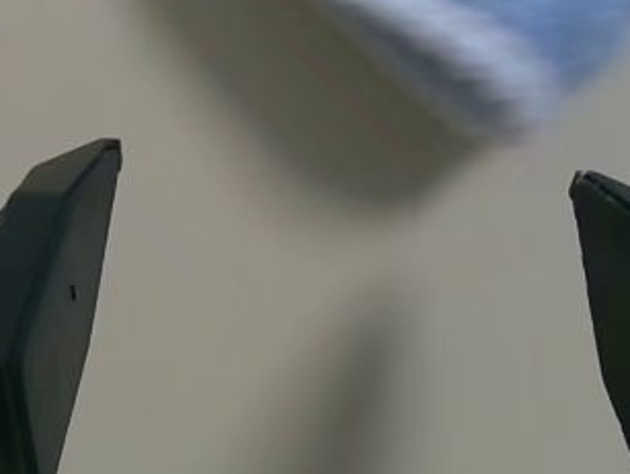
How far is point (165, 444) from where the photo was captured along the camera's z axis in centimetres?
16.7

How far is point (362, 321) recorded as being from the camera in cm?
16.6

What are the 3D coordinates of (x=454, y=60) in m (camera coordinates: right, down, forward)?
(0.023, -0.029, 0.130)

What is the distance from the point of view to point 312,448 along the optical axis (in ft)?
0.543

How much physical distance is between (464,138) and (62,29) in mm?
89

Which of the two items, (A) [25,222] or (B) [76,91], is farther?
(B) [76,91]

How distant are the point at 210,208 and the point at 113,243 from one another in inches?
0.85

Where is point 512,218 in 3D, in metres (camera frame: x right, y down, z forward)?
(0.039, -0.004, 0.165)

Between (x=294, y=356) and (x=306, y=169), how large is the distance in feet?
0.124

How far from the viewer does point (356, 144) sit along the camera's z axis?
167mm

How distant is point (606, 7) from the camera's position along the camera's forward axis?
0.437 feet

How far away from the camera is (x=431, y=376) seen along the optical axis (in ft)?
0.540

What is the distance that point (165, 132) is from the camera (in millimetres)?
169

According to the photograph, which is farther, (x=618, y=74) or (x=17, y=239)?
(x=618, y=74)

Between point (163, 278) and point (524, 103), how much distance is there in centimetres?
8.1

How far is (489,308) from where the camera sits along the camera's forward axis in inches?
6.49

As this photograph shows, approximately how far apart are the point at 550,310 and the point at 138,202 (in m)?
0.086

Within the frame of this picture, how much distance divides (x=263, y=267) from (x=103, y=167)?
0.193 ft

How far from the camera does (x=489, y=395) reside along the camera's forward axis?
0.538 feet

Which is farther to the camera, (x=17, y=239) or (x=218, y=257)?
(x=218, y=257)

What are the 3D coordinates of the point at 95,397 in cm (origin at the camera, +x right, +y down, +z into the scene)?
(-4.5, 3.3, 16.9)
